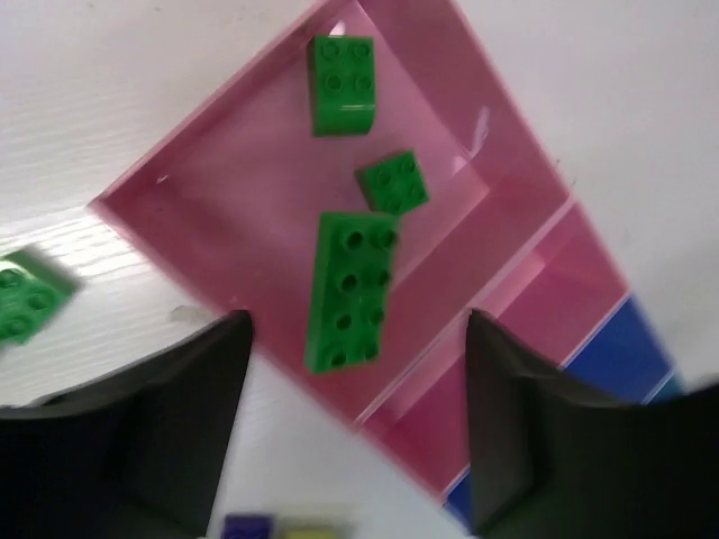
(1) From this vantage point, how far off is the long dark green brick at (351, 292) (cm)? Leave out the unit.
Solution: 16.0
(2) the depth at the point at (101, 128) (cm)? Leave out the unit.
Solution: 21.4
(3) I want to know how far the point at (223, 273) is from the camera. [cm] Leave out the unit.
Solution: 24.3
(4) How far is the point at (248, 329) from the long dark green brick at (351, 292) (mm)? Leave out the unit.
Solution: 39
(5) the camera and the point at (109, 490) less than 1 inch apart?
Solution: no
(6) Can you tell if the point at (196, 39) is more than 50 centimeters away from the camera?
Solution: no
